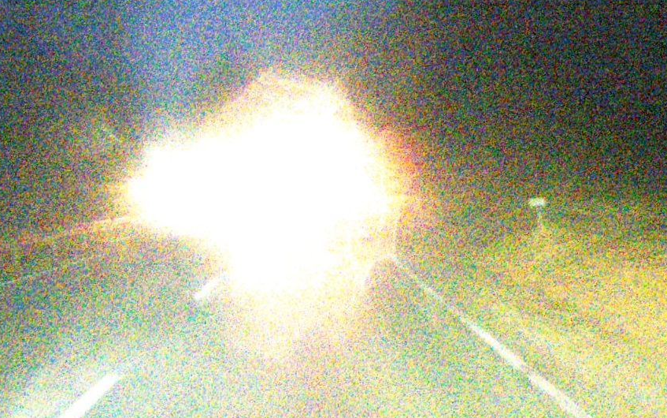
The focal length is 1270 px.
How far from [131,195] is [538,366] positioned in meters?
50.6

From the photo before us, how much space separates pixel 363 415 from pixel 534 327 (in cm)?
463

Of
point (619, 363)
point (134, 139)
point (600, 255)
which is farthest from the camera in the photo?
point (134, 139)

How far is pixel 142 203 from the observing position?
50.4 m

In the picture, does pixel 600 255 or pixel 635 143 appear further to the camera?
pixel 635 143

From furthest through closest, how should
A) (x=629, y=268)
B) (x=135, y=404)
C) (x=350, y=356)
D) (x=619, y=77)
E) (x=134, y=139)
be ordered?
1. (x=134, y=139)
2. (x=619, y=77)
3. (x=629, y=268)
4. (x=350, y=356)
5. (x=135, y=404)

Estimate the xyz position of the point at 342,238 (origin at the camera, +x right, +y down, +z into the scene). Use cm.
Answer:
(23, 76, 3451)

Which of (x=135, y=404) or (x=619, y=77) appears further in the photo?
(x=619, y=77)

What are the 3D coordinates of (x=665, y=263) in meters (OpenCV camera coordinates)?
(4.13, 0.65, 15.77)

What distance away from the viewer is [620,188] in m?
29.2

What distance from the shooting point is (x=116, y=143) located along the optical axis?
60.5 meters

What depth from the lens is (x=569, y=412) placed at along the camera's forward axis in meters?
9.27

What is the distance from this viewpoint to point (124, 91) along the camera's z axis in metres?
60.6

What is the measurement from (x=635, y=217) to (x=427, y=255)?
4328mm

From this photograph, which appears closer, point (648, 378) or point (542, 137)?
point (648, 378)

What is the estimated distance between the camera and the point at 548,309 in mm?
15654

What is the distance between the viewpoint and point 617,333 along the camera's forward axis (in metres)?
13.2

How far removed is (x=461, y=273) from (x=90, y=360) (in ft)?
36.2

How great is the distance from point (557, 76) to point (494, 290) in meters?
21.8

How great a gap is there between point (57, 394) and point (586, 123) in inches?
1088

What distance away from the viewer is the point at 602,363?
407 inches

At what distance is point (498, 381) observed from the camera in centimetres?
1068

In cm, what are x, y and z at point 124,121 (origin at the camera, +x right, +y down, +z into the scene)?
(-993, -392, 6022)
